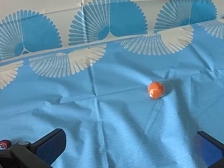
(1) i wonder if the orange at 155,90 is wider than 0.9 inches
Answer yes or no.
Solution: yes
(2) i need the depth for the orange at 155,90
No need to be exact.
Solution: approx. 17 inches
